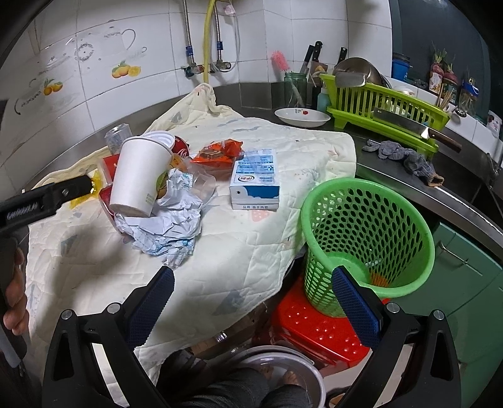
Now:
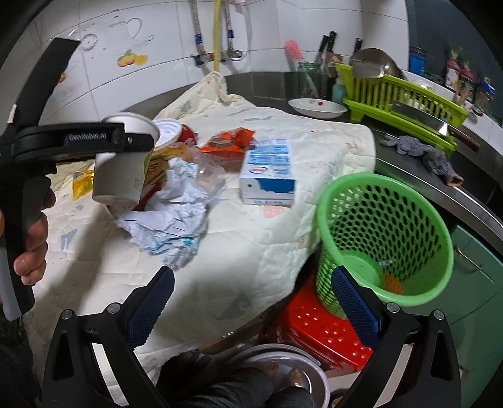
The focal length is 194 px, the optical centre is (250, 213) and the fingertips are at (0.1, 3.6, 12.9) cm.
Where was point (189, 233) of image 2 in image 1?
[186, 235]
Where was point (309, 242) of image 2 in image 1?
[295, 244]
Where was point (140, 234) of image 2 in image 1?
[142, 237]
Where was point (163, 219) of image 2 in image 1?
[162, 224]
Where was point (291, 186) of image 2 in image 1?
[276, 192]
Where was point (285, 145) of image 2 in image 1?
[270, 155]
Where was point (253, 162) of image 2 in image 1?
[241, 171]
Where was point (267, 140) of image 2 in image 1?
[254, 150]
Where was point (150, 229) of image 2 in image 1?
[151, 233]
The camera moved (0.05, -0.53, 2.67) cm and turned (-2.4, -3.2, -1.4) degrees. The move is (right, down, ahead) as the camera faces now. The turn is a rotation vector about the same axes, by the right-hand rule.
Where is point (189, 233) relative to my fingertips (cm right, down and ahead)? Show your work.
Same point in image 1: (186, 235)
Lens distortion: small
Corrected for the turn = (186, 235) rotated by (2.4, 3.2, 1.4) degrees = (198, 225)
Parallax in x = 198 - 189 = 9 px, too small to triangulate
Estimated depth ≈ 18.2 cm
Right of the camera ≈ -6.0 cm
Down from the camera ≈ 1.9 cm
From the fingertips = (right, down, depth) - fingertips = (-6.0, 1.9, 18.2) - (0.1, 3.6, 12.9) = (-6.1, -1.7, 5.3) cm
If I closed now, would that point be between the fingertips? no
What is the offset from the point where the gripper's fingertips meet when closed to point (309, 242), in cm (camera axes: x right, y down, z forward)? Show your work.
Same point in image 1: (295, 244)
Lens distortion: small
Corrected for the turn = (295, 244) rotated by (2.4, 3.2, 1.4) degrees = (306, 237)
Parallax in y = 237 - 242 = -5 px, too small to triangulate
Estimated depth ≈ 30.6 cm
Right of the camera ≈ 9.7 cm
Down from the camera ≈ 4.7 cm
From the fingertips = (right, down, depth) - fingertips = (9.7, 4.7, 30.6) - (0.1, 3.6, 12.9) = (9.6, 1.1, 17.7) cm
If I closed now, would that point be between the fingertips? no
